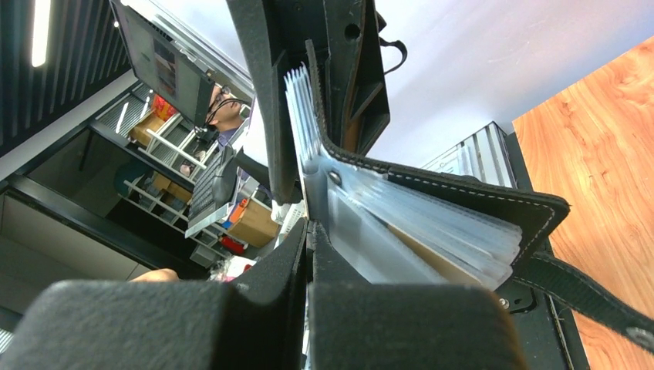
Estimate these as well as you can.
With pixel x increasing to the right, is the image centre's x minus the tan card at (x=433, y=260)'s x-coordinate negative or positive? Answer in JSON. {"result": "negative"}
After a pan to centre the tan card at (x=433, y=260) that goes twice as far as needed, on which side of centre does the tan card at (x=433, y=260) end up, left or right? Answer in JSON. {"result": "left"}
